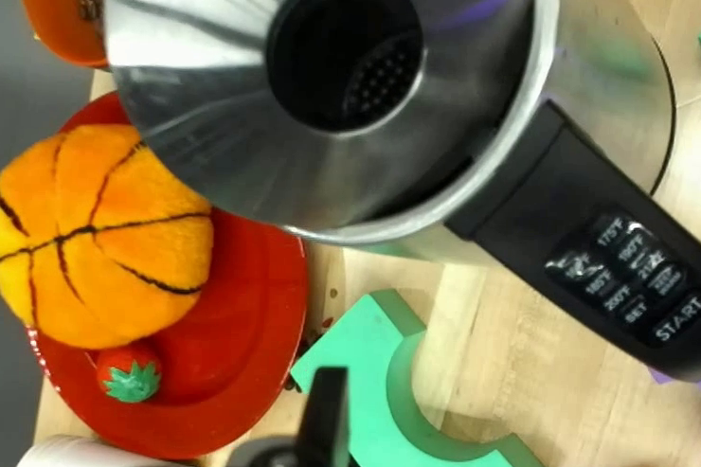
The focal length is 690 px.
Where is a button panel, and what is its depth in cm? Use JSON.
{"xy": [632, 271], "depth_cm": 19.0}
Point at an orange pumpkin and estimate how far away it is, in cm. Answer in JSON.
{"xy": [99, 233], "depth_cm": 40.0}
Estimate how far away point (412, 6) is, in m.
0.169
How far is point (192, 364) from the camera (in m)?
0.496
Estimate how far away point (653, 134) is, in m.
0.314
